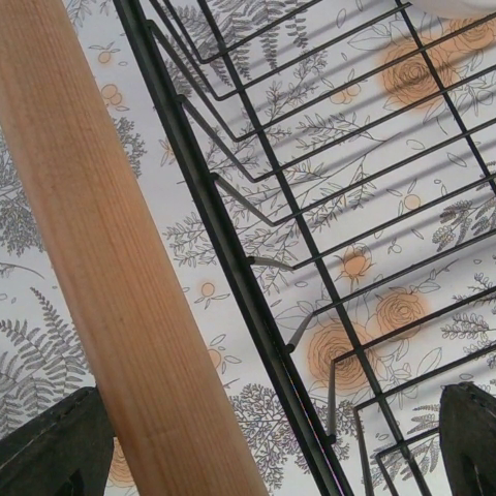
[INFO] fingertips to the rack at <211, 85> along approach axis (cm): 22.8
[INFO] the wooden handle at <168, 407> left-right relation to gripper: left
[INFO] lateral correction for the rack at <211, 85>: left
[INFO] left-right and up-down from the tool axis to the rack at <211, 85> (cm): left by 4.0 and up by 4.5
